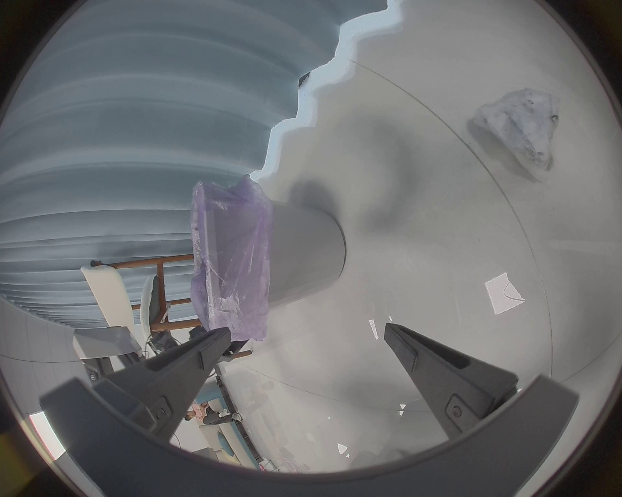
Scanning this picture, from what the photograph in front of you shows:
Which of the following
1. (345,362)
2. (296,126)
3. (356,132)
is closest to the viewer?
(356,132)

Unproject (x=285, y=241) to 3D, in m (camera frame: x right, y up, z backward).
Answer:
(-0.033, 0.010, -0.219)

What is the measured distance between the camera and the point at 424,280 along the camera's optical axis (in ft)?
0.695

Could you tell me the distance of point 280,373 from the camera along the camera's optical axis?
56.4 cm

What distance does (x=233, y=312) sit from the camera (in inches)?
6.07

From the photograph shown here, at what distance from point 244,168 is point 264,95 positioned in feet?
1.119

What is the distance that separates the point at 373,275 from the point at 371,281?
0.013 meters

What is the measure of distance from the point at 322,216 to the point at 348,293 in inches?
6.17

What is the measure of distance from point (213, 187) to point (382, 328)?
12.55 inches

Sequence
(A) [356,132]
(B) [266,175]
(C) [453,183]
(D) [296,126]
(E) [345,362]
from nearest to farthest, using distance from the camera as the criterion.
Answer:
(C) [453,183], (A) [356,132], (E) [345,362], (D) [296,126], (B) [266,175]

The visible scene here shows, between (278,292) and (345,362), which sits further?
(345,362)

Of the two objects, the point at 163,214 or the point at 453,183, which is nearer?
the point at 453,183

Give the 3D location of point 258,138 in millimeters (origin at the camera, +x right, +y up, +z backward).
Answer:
(-167, 355, -472)

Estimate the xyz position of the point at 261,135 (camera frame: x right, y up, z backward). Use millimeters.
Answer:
(-159, 365, -473)

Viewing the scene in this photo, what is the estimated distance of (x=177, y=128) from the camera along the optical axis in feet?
1.036

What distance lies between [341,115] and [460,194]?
0.899ft

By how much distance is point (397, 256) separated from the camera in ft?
0.798

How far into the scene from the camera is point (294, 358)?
48.4 centimetres

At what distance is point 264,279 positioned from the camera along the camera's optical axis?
164 millimetres

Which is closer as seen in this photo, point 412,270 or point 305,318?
point 412,270

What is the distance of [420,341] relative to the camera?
63 mm

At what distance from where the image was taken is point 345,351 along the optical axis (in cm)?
32.5

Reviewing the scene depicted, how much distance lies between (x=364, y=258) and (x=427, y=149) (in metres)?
0.201
